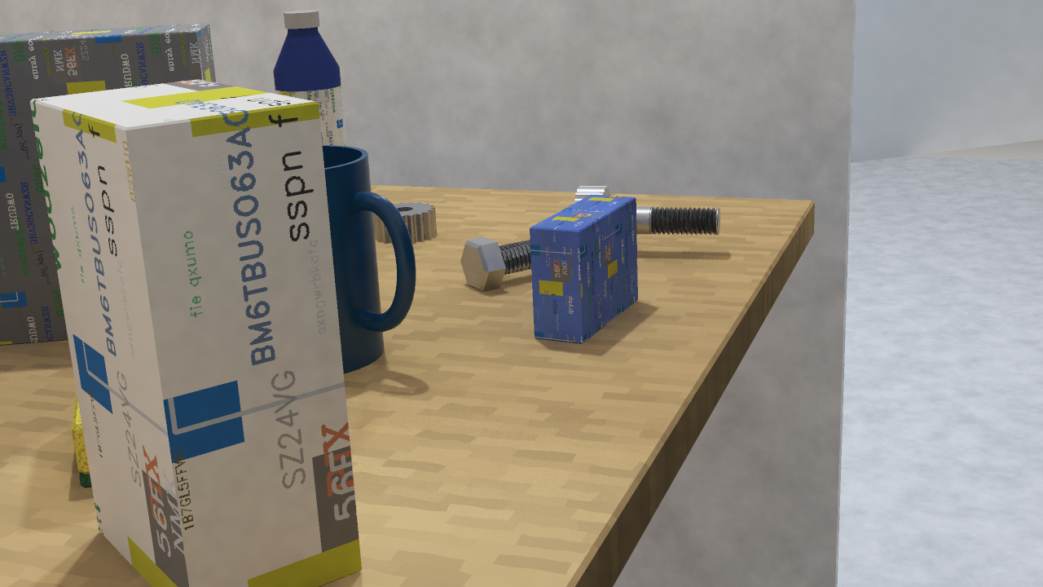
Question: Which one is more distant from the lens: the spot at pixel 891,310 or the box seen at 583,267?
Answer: The spot at pixel 891,310 is deeper.

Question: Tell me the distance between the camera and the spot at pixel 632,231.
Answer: It's roughly 0.754 m from the lens.

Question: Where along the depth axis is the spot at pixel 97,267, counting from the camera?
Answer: Roughly 0.433 m.

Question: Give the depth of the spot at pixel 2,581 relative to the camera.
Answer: Looks like 0.473 m.

